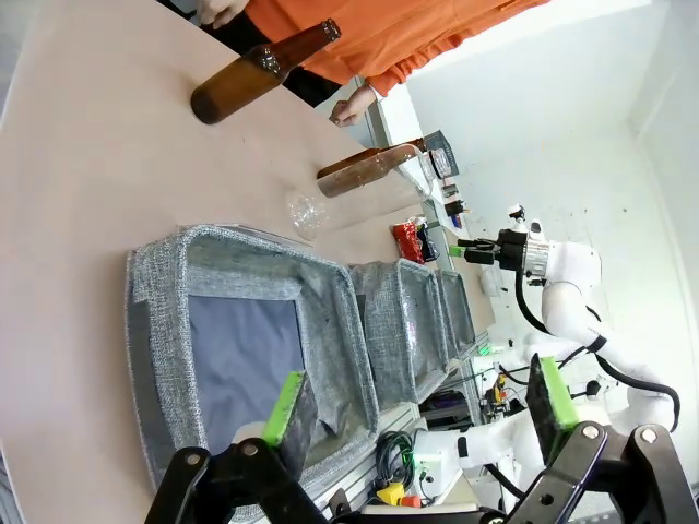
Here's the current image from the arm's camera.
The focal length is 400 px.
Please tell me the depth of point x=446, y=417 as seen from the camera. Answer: Its depth is about 232.7cm.
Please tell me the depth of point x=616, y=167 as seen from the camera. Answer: Its depth is about 276.8cm.
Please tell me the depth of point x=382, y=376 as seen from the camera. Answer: Its depth is about 54.8cm.
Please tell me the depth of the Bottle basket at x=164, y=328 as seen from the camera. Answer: Its depth is about 25.7cm.
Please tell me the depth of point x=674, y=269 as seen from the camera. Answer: Its depth is about 251.3cm.
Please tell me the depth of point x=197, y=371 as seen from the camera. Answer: Its depth is about 33.1cm.
